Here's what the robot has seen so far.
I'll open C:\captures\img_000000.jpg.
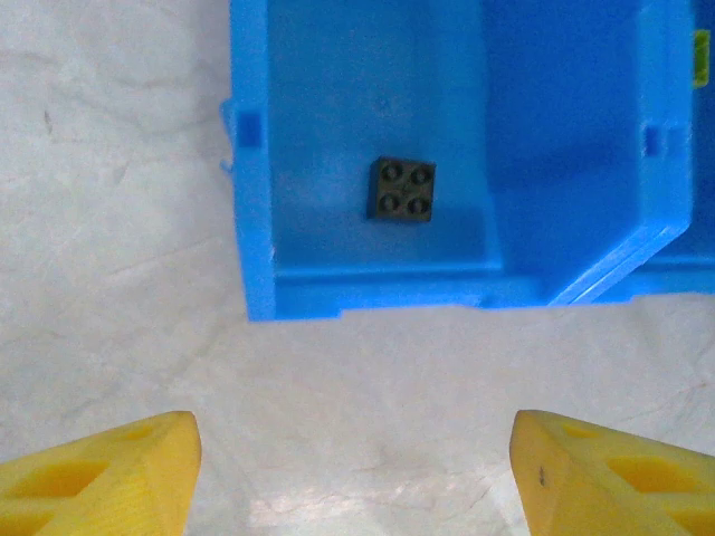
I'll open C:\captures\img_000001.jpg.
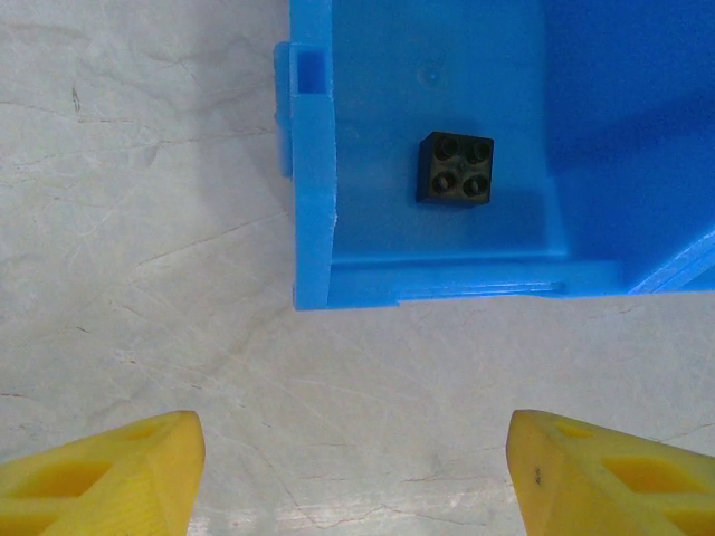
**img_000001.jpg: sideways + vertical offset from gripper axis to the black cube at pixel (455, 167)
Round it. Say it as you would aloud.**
Two inches right; one inch up.

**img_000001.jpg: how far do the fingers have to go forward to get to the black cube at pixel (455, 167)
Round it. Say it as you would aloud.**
Six inches.

